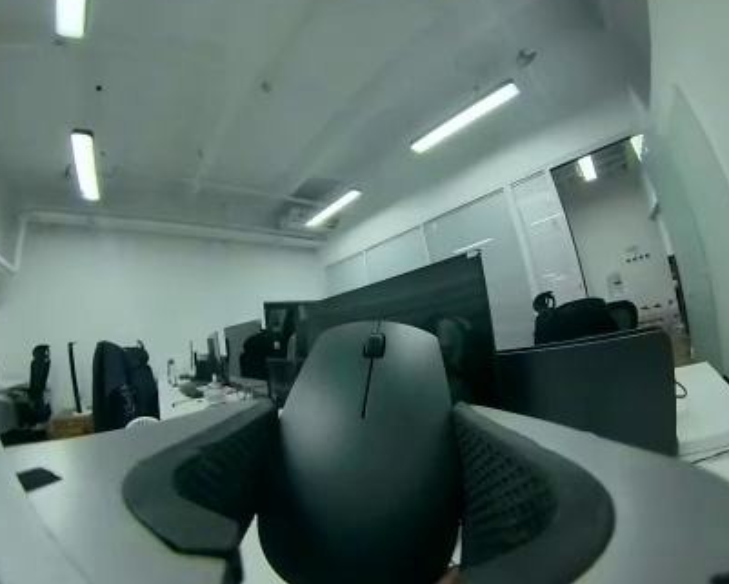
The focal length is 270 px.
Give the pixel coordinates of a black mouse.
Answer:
[362,472]

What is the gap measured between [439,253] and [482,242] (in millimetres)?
710

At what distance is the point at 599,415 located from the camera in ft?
1.439

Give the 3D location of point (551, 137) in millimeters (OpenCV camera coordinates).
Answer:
(2334, -1867, 2712)

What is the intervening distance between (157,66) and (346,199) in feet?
9.895

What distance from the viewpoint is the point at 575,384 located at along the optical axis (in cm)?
47.7

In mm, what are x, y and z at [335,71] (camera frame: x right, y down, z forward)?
(-343, -2581, 2656)

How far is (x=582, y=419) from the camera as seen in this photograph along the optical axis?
462 millimetres

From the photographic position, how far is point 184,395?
208.2cm

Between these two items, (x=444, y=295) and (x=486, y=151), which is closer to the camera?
(x=444, y=295)

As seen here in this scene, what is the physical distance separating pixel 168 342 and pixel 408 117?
17.599 feet

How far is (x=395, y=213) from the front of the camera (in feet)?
15.199

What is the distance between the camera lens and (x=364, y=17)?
6.523ft

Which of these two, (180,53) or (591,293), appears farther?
(591,293)

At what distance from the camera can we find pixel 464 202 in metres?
3.663

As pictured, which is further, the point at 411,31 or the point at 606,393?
the point at 411,31

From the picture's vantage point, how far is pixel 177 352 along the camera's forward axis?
424.8 cm

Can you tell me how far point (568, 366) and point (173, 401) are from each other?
8.106 ft
